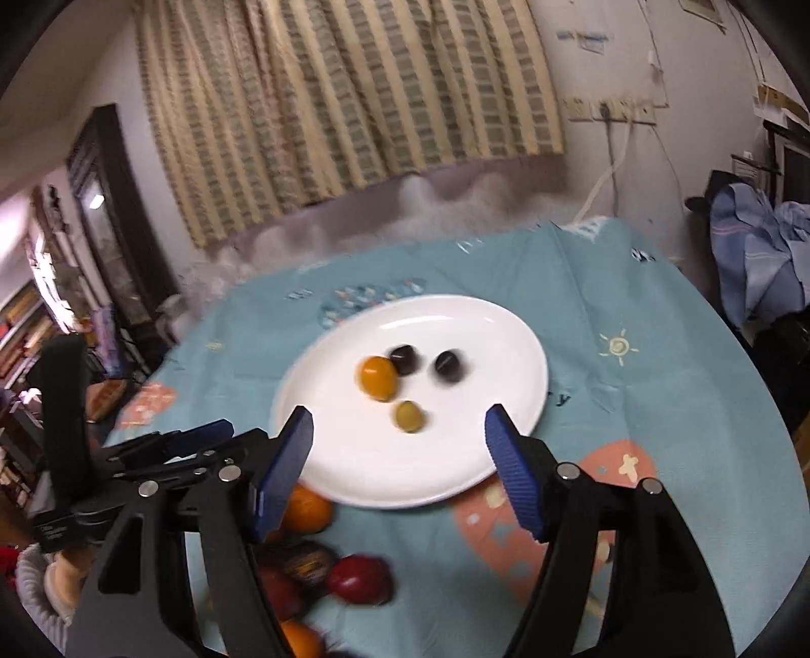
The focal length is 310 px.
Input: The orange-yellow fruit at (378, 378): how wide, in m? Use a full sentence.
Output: Side to side, the width of the orange-yellow fruit at (378, 378) is about 0.040 m.
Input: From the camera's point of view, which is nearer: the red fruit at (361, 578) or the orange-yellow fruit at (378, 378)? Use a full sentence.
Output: Of the two, the red fruit at (361, 578) and the orange-yellow fruit at (378, 378), the one nearest the camera is the red fruit.
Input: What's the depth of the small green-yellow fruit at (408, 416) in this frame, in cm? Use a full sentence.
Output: The estimated depth of the small green-yellow fruit at (408, 416) from the camera is 25.3 cm.
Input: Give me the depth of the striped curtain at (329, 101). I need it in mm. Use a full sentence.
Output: The striped curtain at (329, 101) lies at roughly 695 mm from the camera.
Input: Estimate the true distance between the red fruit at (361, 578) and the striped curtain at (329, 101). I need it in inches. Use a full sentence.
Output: Measured point to point, the red fruit at (361, 578) and the striped curtain at (329, 101) are 39.1 in apart.
